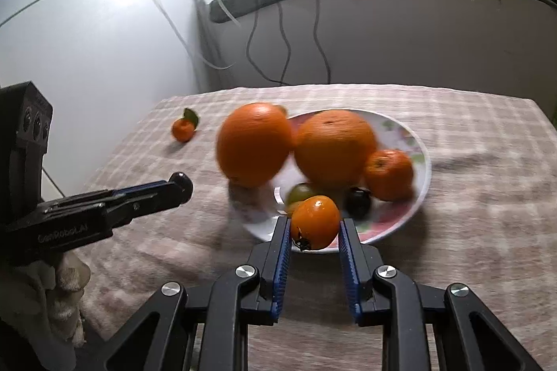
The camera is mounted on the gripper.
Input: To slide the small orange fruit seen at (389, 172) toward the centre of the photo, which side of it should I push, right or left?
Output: Right.
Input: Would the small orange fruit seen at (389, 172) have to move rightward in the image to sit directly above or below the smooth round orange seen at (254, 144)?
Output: No.
